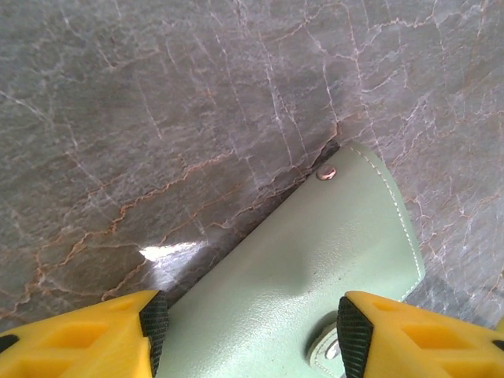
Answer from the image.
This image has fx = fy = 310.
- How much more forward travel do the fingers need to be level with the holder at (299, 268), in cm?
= 1.0
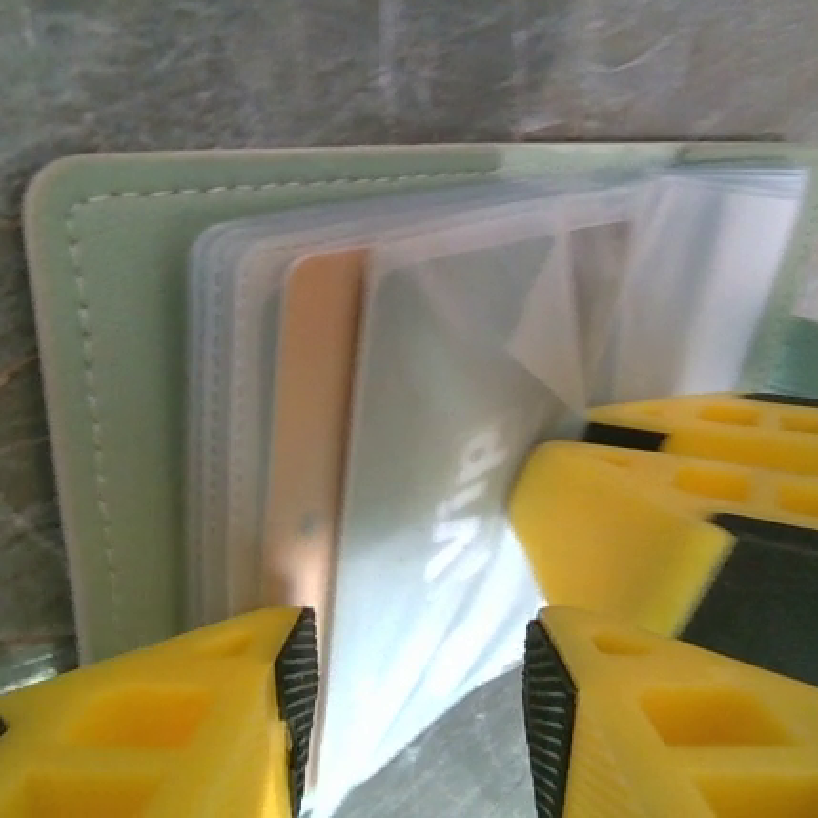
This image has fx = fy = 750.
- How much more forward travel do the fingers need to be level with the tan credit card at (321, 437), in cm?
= 0.9
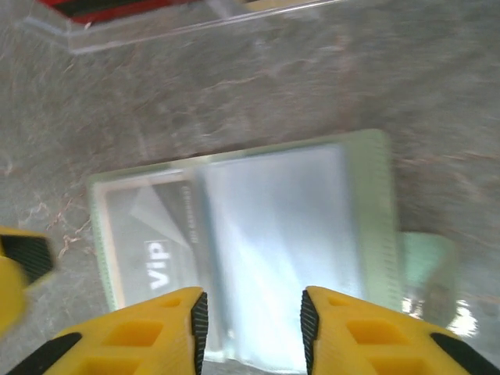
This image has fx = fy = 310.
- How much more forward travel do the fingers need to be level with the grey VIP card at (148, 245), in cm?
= 6.0
